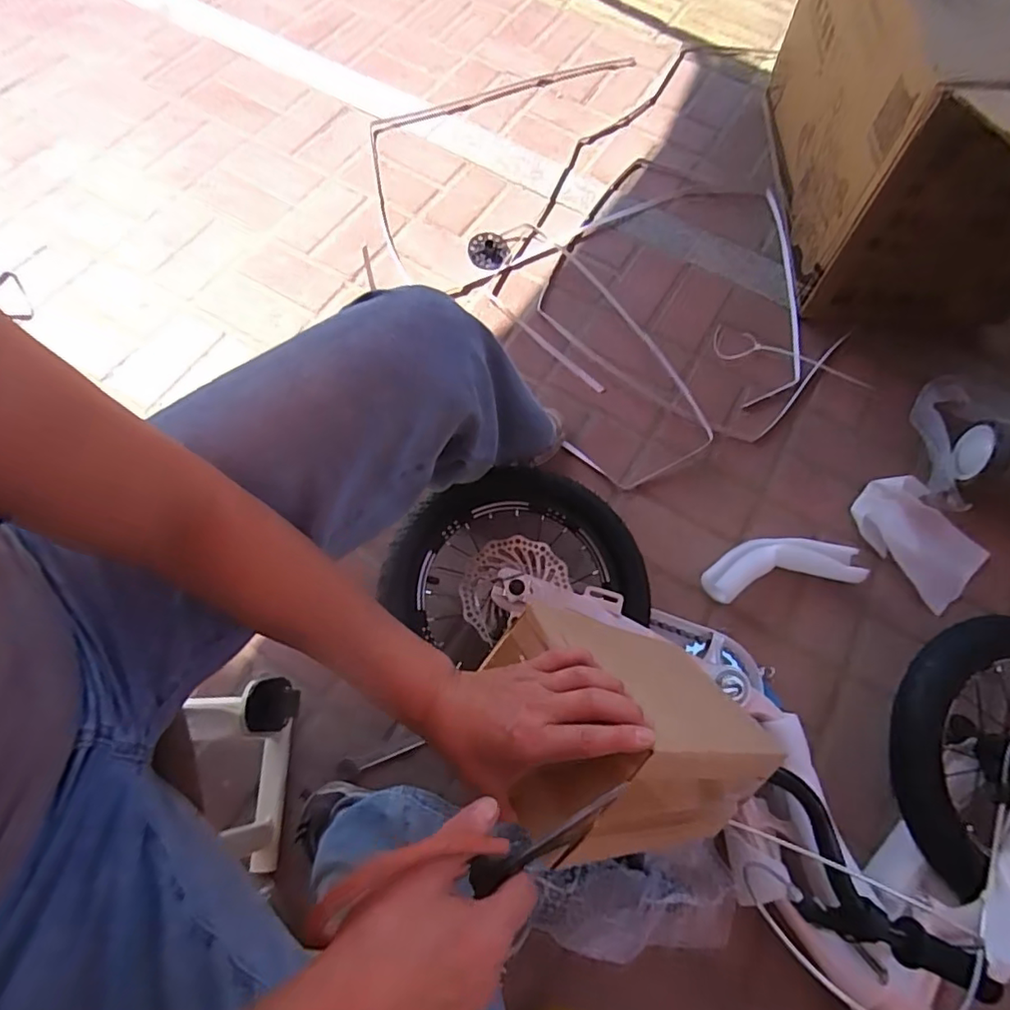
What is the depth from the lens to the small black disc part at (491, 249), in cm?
107.6
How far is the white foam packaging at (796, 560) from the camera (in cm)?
84.7
